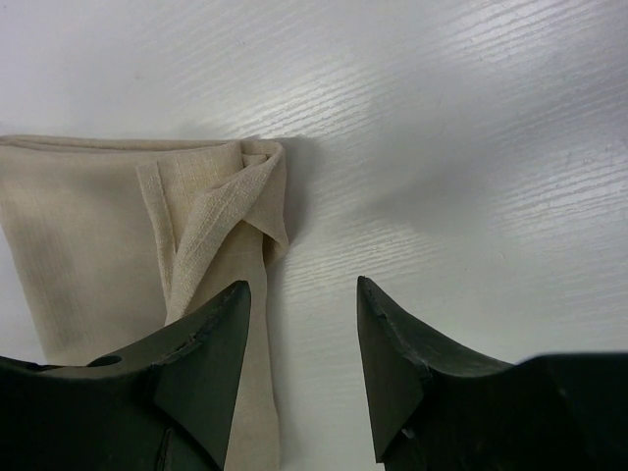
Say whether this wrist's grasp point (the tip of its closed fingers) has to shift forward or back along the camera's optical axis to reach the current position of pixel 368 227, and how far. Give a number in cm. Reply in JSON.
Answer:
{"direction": "forward", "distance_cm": 4.8}

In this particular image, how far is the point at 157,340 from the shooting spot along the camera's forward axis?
3.45 inches

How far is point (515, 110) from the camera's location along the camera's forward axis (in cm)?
16.0

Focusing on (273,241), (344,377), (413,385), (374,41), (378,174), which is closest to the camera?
(413,385)

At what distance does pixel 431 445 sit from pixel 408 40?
0.15 meters

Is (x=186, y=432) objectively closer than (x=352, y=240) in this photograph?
Yes

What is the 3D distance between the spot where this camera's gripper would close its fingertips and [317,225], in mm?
61

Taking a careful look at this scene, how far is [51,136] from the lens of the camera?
0.23 m

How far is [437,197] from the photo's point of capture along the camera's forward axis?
0.597 ft

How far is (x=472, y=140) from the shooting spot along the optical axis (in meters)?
0.17

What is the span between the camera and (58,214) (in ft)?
0.81

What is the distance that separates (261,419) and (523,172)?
0.702 feet

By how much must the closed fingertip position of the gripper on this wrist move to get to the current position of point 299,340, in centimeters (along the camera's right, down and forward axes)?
(-0.5, 4.3, 8.6)

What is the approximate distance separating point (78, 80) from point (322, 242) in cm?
16.2

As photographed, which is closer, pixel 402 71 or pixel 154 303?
pixel 402 71

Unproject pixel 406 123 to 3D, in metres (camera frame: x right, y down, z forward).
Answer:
(0.041, -0.052, 0.174)

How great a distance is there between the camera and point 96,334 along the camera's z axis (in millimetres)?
274

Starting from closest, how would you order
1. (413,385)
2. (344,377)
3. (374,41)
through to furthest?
(413,385) < (374,41) < (344,377)

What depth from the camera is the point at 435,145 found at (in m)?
0.17

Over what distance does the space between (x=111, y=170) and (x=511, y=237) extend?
0.21 m

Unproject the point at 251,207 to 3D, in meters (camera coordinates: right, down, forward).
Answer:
(-0.030, -0.014, 0.179)

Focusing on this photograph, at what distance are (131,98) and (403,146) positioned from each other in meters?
0.15

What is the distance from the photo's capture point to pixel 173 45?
19.0cm

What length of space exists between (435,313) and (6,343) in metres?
0.35

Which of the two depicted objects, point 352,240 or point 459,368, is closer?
point 459,368

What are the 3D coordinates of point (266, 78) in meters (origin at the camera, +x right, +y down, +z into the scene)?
(-0.023, -0.076, 0.183)

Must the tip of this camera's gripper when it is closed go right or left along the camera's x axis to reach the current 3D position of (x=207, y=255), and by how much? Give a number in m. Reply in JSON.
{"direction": "left", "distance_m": 0.045}
